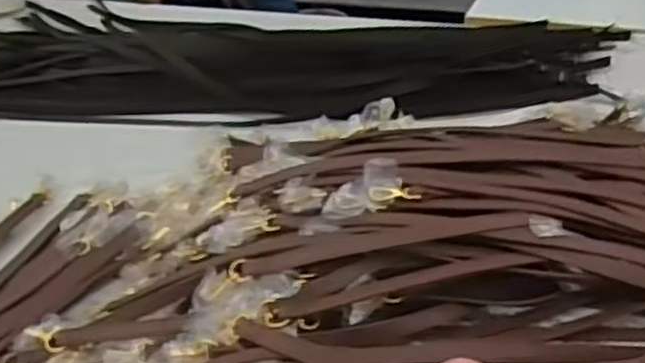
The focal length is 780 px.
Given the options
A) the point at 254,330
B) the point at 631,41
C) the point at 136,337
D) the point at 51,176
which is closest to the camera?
the point at 254,330

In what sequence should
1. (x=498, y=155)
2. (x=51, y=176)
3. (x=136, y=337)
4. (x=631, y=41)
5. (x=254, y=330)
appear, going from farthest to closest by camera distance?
(x=631, y=41), (x=51, y=176), (x=498, y=155), (x=136, y=337), (x=254, y=330)

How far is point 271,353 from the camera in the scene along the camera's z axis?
1.959 ft

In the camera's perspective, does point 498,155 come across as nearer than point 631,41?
Yes

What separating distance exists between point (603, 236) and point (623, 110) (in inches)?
13.42

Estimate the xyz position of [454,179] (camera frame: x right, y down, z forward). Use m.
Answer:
(0.124, -0.002, 0.731)

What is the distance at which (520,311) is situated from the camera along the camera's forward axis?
690 millimetres

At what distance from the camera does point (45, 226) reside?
851 millimetres

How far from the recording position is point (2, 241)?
85.1cm

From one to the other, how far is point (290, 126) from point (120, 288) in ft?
1.039

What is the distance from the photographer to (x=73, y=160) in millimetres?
956

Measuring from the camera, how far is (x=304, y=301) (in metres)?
0.658

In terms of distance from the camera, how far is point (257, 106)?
3.352 feet

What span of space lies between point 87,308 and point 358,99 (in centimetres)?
44.9

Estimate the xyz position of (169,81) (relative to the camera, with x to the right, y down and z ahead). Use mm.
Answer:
(-203, -133, 1063)

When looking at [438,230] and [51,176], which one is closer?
[438,230]

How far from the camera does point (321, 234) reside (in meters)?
0.690

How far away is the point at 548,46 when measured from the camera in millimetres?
1108

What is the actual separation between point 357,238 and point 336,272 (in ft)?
0.115

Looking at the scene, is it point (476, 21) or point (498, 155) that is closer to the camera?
point (498, 155)

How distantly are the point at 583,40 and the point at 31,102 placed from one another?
794 millimetres

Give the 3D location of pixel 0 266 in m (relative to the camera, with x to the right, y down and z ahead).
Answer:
(-0.326, 0.087, 0.810)

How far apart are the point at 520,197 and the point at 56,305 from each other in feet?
1.467
